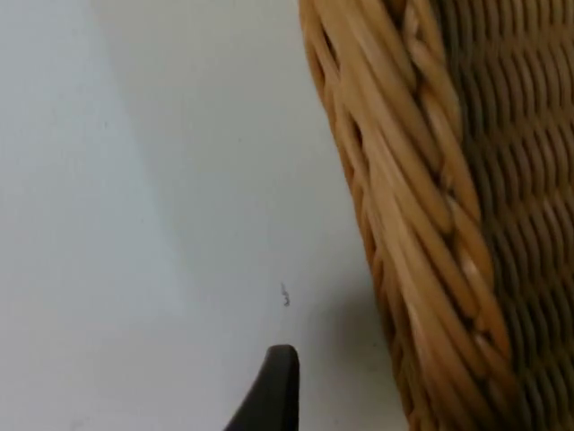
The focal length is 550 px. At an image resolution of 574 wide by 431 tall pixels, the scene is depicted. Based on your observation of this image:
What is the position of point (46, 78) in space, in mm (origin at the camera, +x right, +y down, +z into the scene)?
(-60, -36, 136)

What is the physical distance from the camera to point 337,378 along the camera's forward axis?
0.541 feet

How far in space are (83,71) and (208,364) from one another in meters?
0.085

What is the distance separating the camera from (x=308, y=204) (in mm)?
164

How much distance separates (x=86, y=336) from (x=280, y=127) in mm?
77

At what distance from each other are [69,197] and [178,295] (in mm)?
39

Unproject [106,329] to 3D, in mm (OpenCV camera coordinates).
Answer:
(-48, 27, 145)

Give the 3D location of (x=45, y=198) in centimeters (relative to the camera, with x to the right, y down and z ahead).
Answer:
(-6.1, -0.7, 13.9)

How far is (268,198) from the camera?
16.1 cm

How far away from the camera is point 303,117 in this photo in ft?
0.528

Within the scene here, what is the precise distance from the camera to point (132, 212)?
0.485 feet

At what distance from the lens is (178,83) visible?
15.0 centimetres

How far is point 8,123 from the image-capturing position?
0.442 feet

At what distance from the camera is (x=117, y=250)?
147mm

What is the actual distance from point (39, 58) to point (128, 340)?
2.94 inches

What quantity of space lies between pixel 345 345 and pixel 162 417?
56 millimetres

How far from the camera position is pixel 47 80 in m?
0.136

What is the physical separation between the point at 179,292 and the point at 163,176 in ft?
0.106
